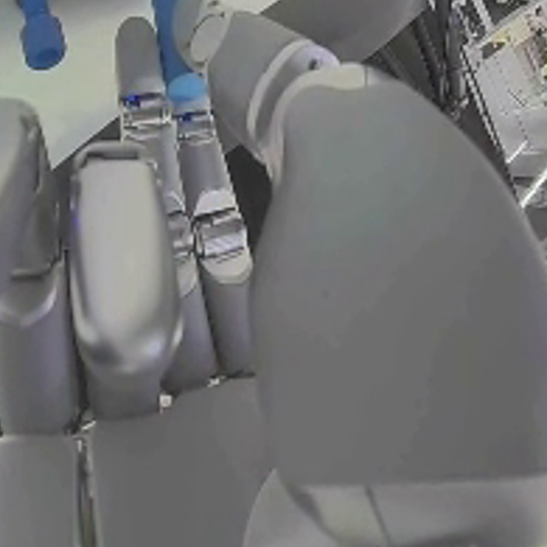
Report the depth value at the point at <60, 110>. 17.1 cm
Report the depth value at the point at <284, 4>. 22.1 cm
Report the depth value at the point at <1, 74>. 11.4 cm
